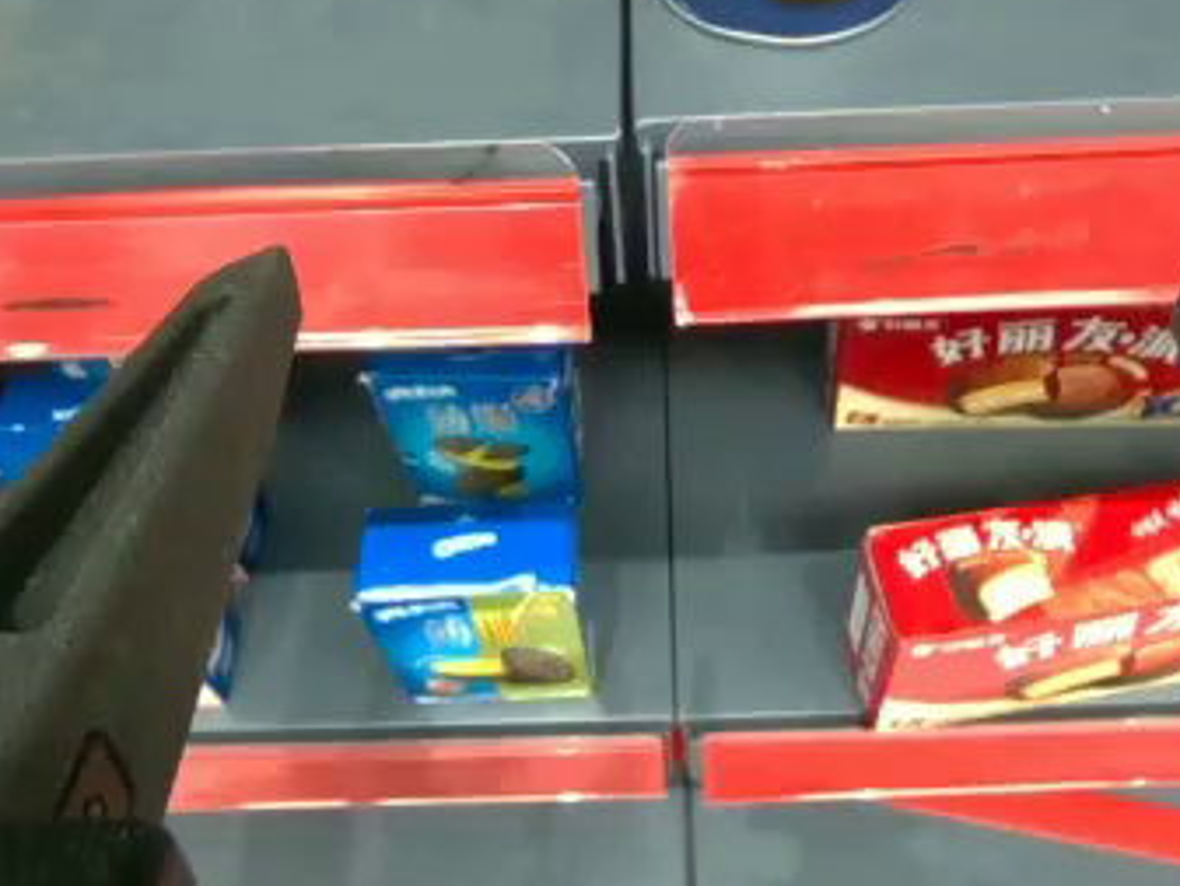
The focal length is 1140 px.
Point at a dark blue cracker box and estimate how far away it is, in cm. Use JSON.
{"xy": [477, 407], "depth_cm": 57.0}
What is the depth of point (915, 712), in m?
0.56
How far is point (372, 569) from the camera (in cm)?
50.6
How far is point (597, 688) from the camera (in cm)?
59.9
